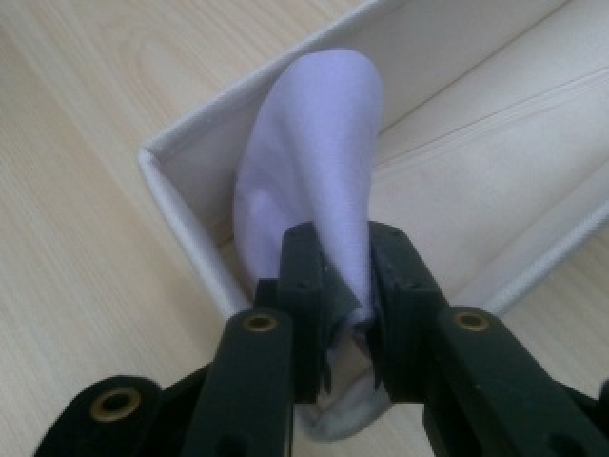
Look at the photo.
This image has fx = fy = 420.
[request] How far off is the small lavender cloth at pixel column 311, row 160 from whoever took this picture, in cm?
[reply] It's about 10 centimetres away.
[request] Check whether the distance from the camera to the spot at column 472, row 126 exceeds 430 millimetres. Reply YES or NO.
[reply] NO
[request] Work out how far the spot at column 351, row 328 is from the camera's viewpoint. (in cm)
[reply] 8 centimetres.
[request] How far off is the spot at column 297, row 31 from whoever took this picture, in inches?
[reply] 10 inches, roughly.
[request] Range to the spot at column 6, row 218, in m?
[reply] 0.23 metres or so.
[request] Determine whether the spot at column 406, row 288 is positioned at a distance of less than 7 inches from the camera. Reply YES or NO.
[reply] YES
